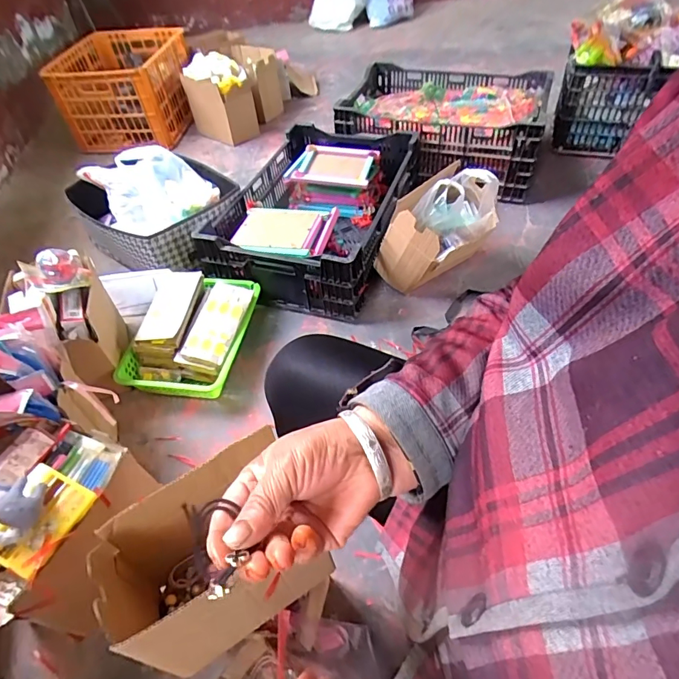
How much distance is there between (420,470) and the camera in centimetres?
29.9

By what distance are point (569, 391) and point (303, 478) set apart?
155mm

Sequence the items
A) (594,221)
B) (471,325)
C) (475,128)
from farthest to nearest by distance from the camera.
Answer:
(475,128) > (471,325) > (594,221)

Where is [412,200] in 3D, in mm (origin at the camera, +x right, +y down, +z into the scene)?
(154, -294, 947)

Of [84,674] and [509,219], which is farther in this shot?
[509,219]

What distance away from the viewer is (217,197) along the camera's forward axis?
3.999 feet

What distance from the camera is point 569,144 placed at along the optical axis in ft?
4.939

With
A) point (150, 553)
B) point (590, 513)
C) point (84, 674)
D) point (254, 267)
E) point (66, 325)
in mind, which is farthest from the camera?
point (254, 267)

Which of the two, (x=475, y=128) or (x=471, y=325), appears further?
(x=475, y=128)

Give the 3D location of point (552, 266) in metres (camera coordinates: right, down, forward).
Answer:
(0.107, -0.037, 0.225)

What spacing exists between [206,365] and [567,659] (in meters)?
0.856

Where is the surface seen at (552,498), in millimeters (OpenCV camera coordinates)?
(94, 70, 197)

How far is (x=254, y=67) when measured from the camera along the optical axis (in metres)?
1.802

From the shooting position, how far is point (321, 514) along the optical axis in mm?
289

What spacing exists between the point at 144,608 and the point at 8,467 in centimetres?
28.9

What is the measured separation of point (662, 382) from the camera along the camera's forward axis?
163 millimetres

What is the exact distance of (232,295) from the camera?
1029 mm

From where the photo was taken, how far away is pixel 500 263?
3.896ft

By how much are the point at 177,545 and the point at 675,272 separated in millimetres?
530

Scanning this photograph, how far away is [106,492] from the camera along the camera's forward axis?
632mm

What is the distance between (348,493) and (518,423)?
11.6cm

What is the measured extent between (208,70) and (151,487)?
1.570 meters

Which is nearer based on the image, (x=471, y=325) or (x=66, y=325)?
(x=471, y=325)
